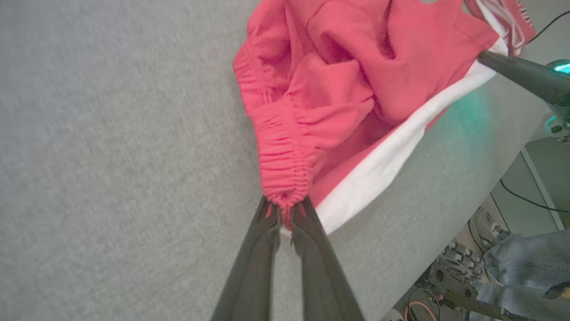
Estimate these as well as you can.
depth at the point at (88, 126) (mm) = 125
camera-to-point at (112, 293) distance (mm) = 117
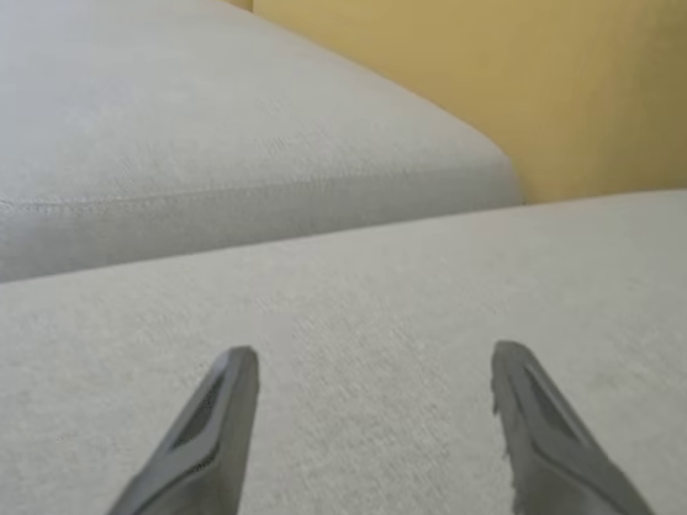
depth at the point at (152, 351) (mm) = 241
camera-to-point at (382, 338) distance (mm) = 257
